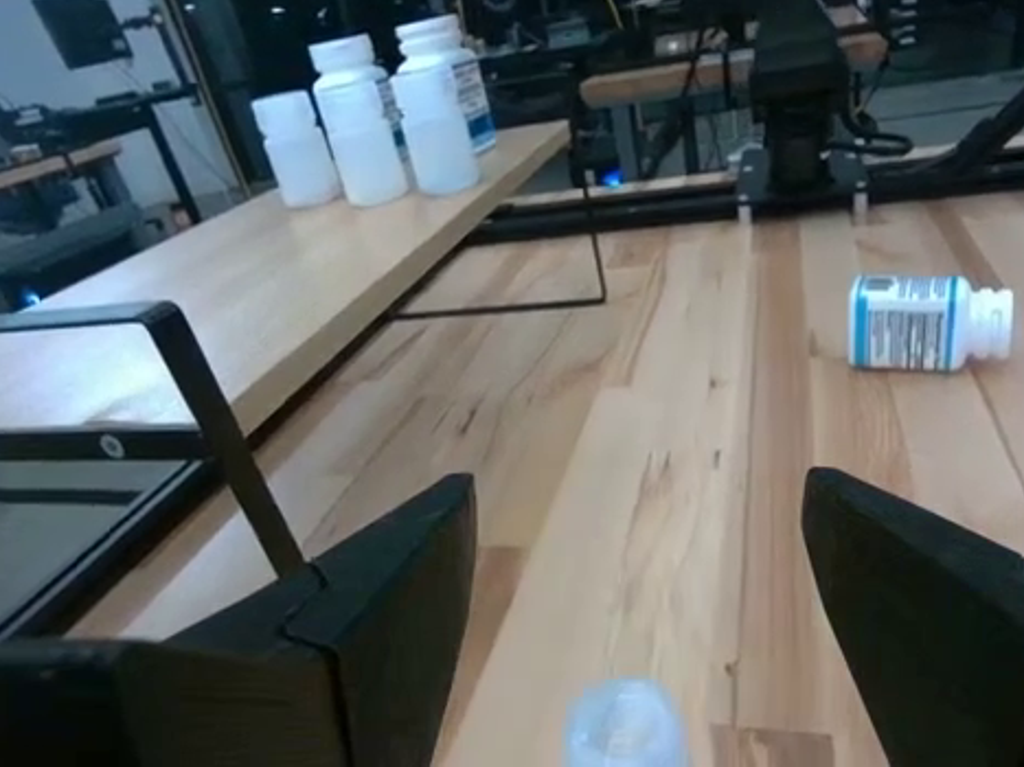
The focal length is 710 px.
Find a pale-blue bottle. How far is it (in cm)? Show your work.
Pixel: (619, 730)
Opposite edges: (566, 722), (683, 722)
Apparent size = 683 − 566 = 117 px
Physical size ≈ 3.1 cm
Depth = focal length × physical size ÷ apparent size = 710 × 3.1 ÷ 117 = 18.8 cm
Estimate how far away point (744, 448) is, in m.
0.38
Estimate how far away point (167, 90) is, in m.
3.45
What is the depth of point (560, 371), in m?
0.50
